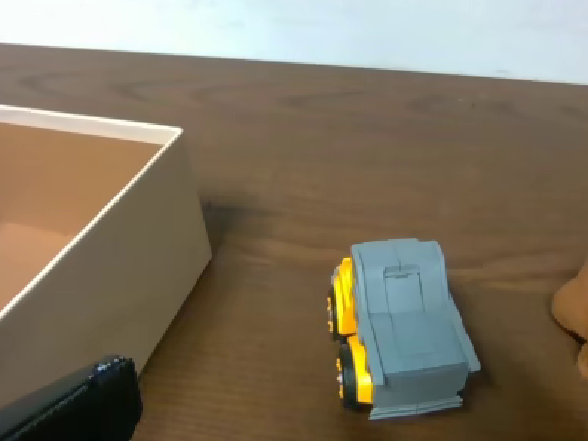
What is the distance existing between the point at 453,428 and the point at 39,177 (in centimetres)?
30.1

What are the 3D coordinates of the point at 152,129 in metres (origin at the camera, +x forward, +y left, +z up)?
(0.283, 0.078, 0.051)

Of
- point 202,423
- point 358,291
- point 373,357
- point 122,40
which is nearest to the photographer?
point 373,357

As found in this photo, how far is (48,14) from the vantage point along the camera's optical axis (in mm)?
652

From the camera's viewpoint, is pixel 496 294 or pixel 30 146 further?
pixel 30 146

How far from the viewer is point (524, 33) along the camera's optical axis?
51.8 cm

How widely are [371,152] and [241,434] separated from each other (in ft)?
0.916

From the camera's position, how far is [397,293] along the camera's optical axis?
0.734 ft

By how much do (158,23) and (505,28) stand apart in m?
0.418

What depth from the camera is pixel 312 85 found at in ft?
1.836

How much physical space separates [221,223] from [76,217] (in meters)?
0.099

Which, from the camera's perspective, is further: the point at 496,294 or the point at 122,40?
the point at 122,40

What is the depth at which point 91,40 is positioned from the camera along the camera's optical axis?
0.661 metres

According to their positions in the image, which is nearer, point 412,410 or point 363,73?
point 412,410

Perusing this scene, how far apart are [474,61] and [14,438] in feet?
1.923

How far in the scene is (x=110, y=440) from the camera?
0.094m

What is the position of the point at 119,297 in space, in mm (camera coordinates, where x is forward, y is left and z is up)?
(248, 84, -38)

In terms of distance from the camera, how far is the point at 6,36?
0.689 metres

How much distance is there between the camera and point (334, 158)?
1.441 ft

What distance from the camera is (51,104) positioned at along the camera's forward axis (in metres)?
0.547

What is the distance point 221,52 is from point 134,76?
109mm

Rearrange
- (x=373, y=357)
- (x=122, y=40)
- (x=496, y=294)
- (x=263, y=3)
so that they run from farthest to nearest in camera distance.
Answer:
(x=122, y=40), (x=263, y=3), (x=496, y=294), (x=373, y=357)

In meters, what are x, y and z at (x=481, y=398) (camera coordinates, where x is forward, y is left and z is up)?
(0.250, -0.102, -0.097)
